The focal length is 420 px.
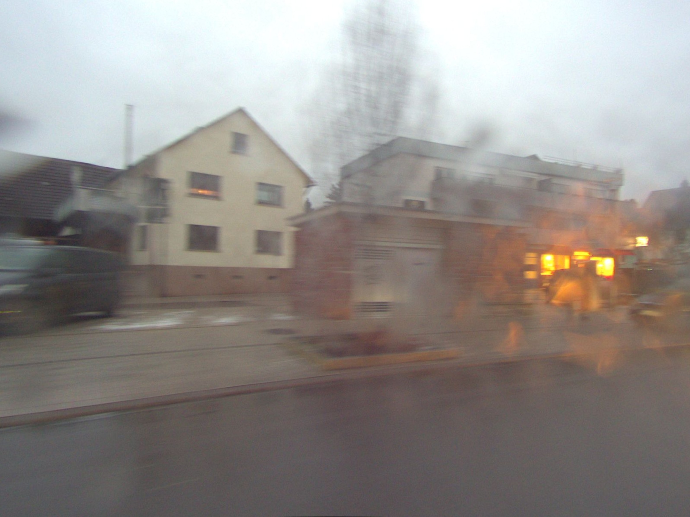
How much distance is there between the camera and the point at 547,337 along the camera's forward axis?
362 inches

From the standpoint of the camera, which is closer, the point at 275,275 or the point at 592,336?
the point at 592,336

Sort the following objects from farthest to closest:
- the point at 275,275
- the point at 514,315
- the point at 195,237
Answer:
the point at 275,275 > the point at 195,237 > the point at 514,315

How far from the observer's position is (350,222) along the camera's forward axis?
11428 millimetres

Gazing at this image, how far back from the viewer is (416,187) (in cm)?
3092

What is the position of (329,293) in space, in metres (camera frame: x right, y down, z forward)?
(-0.42, 0.92, 11.65)

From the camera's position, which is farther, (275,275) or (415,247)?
(275,275)

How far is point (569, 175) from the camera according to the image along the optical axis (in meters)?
37.3

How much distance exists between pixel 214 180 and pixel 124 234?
7873 mm

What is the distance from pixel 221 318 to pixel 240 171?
49.1ft

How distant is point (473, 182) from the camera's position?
3111 cm

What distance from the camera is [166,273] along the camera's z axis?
21.2 m

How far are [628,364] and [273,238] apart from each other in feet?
55.1

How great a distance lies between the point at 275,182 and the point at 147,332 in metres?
17.3

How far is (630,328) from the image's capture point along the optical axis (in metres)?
11.3

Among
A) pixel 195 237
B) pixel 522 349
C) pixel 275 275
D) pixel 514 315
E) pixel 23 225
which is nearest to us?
pixel 522 349

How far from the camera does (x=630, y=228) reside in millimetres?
19833

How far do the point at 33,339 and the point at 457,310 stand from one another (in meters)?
10.2

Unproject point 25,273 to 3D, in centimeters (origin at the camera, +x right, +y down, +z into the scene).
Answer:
(-648, 30, 845)

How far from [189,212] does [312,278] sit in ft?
38.5

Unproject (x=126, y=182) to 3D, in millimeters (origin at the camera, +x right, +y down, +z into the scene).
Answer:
(-12980, -4319, 24876)

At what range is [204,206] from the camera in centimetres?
2241

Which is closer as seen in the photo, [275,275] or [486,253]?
[486,253]
